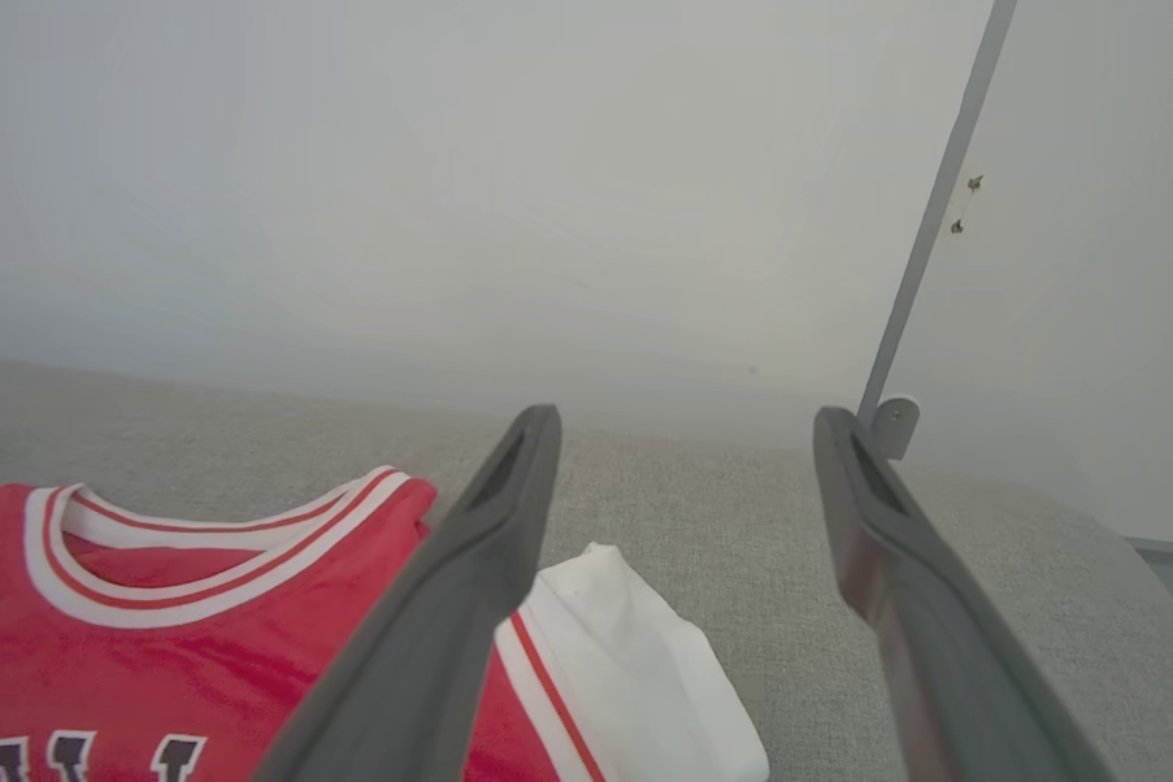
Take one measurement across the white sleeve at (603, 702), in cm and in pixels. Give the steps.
True span ≈ 7.3 cm
Edge pixels: (541, 736), (709, 646)
Span in pixels = sqrt((709 - 541)^2 + (736 - 646)^2) = 191 px
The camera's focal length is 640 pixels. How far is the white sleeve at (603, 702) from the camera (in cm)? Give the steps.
Depth = focal length * true span / span in pixels = 640 * 7.3 / 191 = 24.5 cm
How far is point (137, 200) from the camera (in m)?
0.448
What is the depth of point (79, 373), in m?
0.387
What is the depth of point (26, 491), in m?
0.281
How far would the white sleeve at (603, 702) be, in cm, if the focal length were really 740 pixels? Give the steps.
Depth = focal length * true span / span in pixels = 740 * 7.3 / 191 = 28.3 cm
